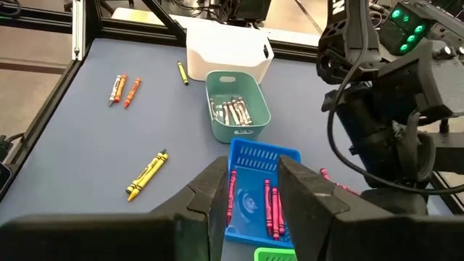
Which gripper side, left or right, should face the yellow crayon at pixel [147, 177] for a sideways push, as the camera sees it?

left

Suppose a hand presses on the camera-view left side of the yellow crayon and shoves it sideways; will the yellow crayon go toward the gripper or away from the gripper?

toward the gripper

